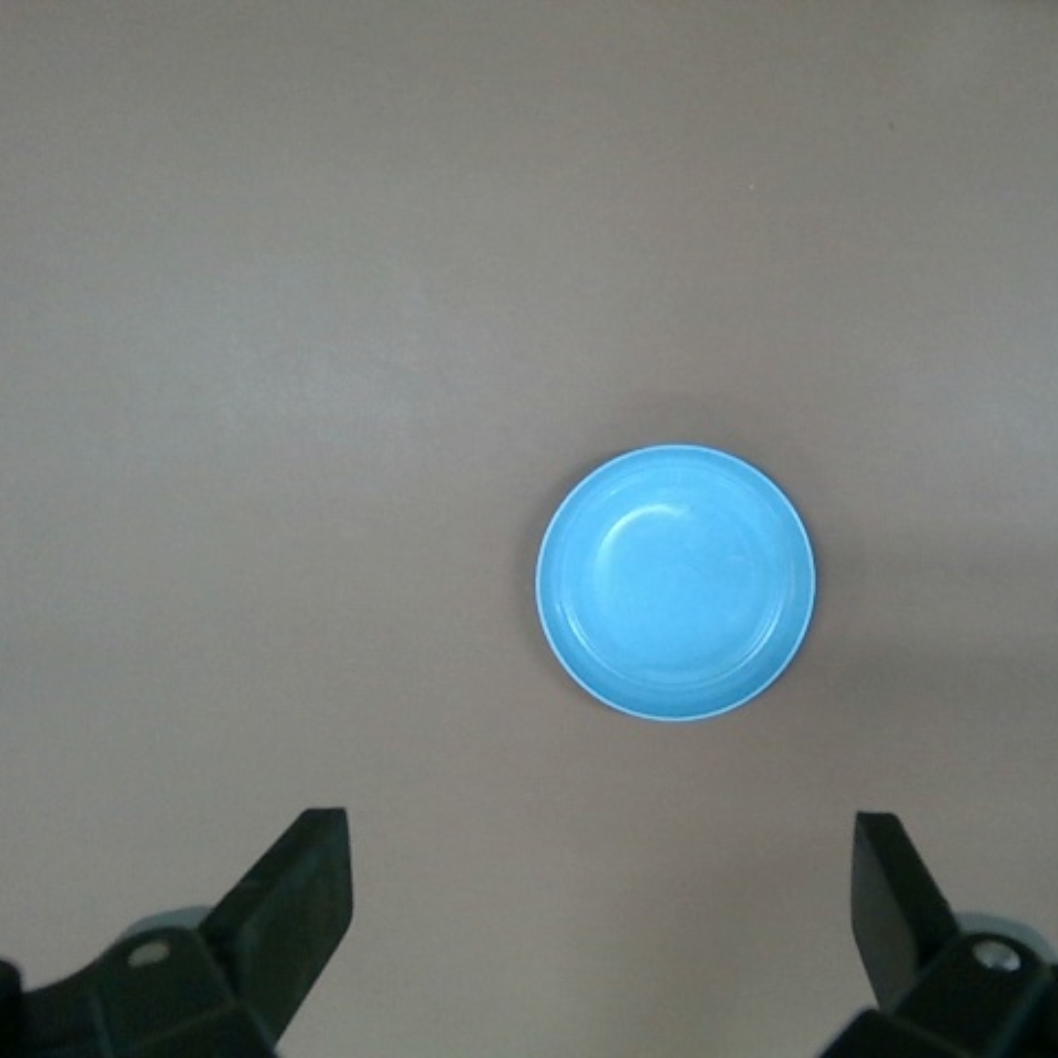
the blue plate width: 20.0 cm.
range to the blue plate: 63.2 cm.
